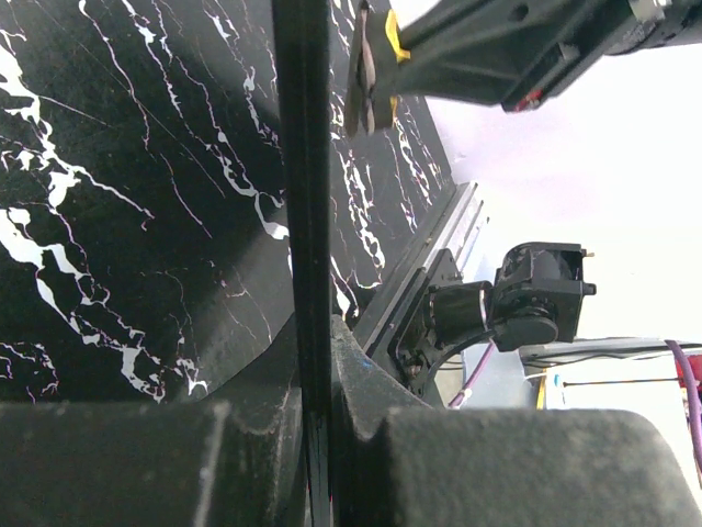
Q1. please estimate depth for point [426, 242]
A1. Close to 54.0 cm.

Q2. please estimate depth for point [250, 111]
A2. Close to 32.2 cm.

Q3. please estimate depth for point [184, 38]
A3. Close to 28.2 cm.

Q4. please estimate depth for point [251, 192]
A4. Close to 30.7 cm.

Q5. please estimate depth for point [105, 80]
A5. Close to 23.0 cm.

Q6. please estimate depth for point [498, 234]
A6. Close to 76.0 cm.

